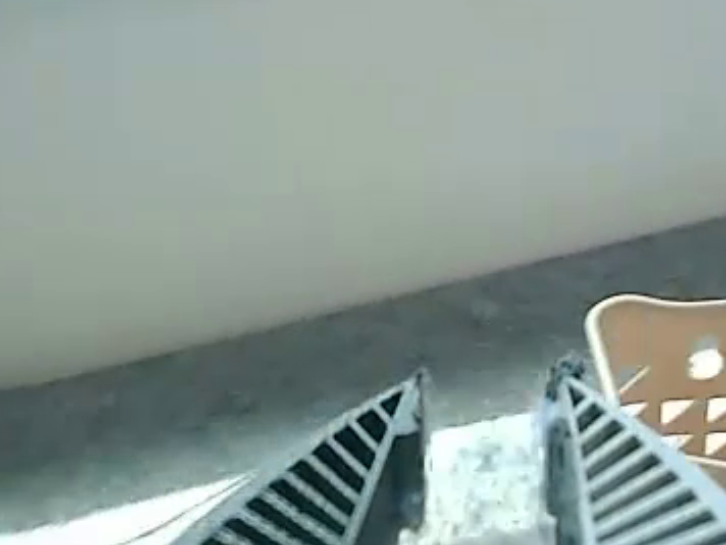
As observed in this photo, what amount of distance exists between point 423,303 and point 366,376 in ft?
0.258

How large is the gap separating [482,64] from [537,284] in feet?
0.484

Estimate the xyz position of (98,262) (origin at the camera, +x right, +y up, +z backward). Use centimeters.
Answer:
(-14.8, 0.6, -53.8)

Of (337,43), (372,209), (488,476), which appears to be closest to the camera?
(488,476)

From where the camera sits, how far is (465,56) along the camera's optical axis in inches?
20.76

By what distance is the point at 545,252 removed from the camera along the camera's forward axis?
0.612m

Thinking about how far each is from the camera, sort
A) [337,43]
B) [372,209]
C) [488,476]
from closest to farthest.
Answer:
[488,476] < [337,43] < [372,209]

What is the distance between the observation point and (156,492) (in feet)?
1.543

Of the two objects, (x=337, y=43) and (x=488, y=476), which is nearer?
(x=488, y=476)

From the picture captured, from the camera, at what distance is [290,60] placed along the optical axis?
502 millimetres

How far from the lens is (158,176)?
52.0cm

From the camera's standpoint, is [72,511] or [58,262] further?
[58,262]

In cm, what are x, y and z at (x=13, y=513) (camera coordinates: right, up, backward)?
(-16.9, -11.7, -47.3)

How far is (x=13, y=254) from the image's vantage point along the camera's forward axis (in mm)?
524

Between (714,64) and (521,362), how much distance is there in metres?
0.236

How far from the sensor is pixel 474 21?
517 millimetres

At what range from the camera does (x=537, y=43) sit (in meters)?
0.535

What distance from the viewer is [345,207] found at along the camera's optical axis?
55.9 centimetres

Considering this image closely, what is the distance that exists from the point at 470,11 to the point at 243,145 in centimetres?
14.8

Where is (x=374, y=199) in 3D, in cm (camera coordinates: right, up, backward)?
(0.7, 4.5, -56.0)

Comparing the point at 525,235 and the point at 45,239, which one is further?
the point at 525,235

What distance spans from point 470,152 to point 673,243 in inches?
6.39

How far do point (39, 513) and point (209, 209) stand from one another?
0.593ft
